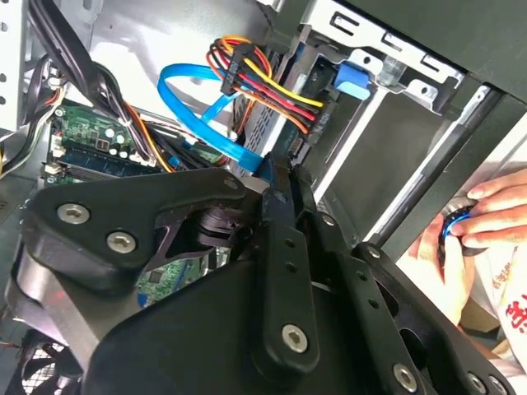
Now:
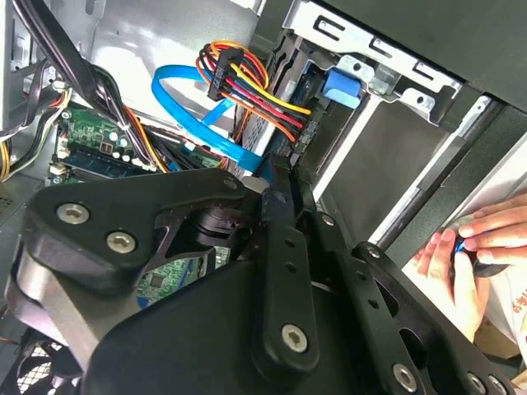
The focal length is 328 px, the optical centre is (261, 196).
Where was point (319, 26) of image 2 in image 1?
[335, 22]
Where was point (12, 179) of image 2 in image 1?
[4, 180]
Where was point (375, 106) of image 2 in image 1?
[382, 97]
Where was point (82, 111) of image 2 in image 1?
[76, 108]
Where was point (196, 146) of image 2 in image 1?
[196, 141]
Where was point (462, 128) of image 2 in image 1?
[463, 117]
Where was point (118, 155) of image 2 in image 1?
[115, 151]
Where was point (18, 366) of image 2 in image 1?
[22, 369]
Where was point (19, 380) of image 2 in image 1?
[24, 383]
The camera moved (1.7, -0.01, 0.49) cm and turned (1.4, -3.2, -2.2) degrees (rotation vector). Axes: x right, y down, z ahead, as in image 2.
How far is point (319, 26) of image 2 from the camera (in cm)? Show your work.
Match in image 1: (335, 22)
Lens distortion: small
Corrected for the turn = (335, 22) rotated by (-1.4, 3.2, 2.2) degrees = (360, 33)
Disparity in x = 360 − 319 = 41 px
Pixels from centre = 360 − 261 = 99 px
Depth = (focal length × move right − pixels from centre × move ahead) ÷ disparity = (328 × 1.7 − 99 × 0.49) ÷ 41 = (557.6 − 48.51) ÷ 41 = 509.09 ÷ 41 = 12.4 cm
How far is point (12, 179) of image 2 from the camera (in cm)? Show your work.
Match in image 1: (4, 180)
Lens distortion: small
Corrected for the turn = (4, 180) rotated by (-1.4, 3.2, 2.2) degrees = (33, 179)
Disparity in x = 33 − 12 = 21 px
Pixels from centre = 33 − 261 = -228 px
Depth = (focal length × move right − pixels from centre × move ahead) ÷ disparity = (328 × 1.7 − (-228) × 0.49) ÷ 21 = (557.6 − (-111.72)) ÷ 21 = 669.32 ÷ 21 = 31.9 cm
